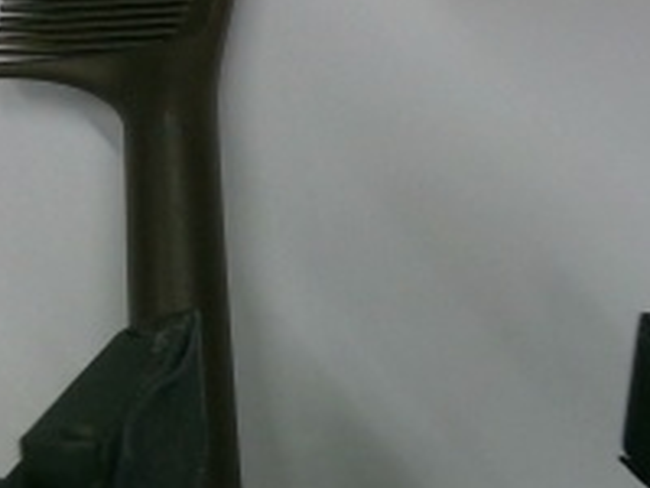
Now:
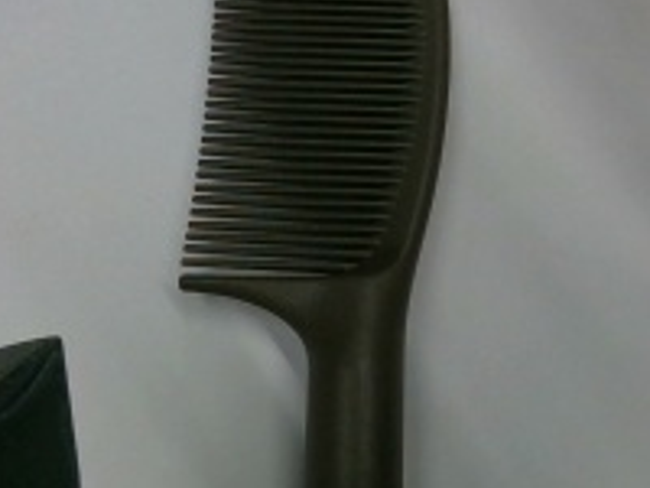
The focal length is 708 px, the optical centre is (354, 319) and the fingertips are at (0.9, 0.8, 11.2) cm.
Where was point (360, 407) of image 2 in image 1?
[169, 148]
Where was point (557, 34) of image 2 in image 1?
out of view
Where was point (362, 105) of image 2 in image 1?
out of view
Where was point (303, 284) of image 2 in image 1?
[111, 55]
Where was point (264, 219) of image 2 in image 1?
[71, 2]
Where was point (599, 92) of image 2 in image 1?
out of view
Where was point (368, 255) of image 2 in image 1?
[176, 21]
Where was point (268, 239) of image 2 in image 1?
[75, 18]
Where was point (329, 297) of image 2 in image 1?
[138, 62]
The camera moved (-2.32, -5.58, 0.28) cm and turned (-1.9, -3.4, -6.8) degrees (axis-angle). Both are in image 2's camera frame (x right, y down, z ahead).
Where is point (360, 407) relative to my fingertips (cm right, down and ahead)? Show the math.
Same point in image 1: (169, 148)
Lens distortion: small
Without the rotation = (169, 148) rotated by (1.9, 3.4, 6.8) degrees = (234, 107)
Parallax in y = 107 - 407 = -300 px
Pixels from centre = 107 - 319 = -212 px
Depth = (focal length * move down - pixels from centre * move ahead) / parallax = (708 * (-5.58) - (-212) * 0.28) / (-300) = (-3950.64 - (-59.36)) / (-300) = -3891.28 / (-300) = 13.0 cm
Right of the camera = (x - centre x) * depth / focal length = (360 - 354) * 13.0 / 708 = 0.1 cm
Down from the camera = (y - centre y) * depth / focal length = (407 - 319) * 13.0 / 708 = 1.6 cm
From the fingertips = (right, down, depth) - fingertips = (0.1, 1.6, 13.0) - (0.9, 0.8, 11.2) = (-0.8, 0.8, 1.8) cm
Between the fingers? maybe
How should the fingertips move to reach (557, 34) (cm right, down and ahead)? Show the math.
Same point in image 1: out of view, so can't triangulate
Depth by eye ≈ 16.3 cm
Right of the camera = (x - centre x) * depth / focal length = (557 - 354) * 16.3 / 708 = 4.7 cm
Down from the camera = (y - centre y) * depth / focal length = (34 - 319) * 16.3 / 708 = -6.6 cm
From the fingertips = (right, down, depth) - fingertips = (4.7, -6.6, 16.3) - (0.9, 0.8, 11.2) = (3.8, -7.4, 5.1) cm
Between the fingers? no
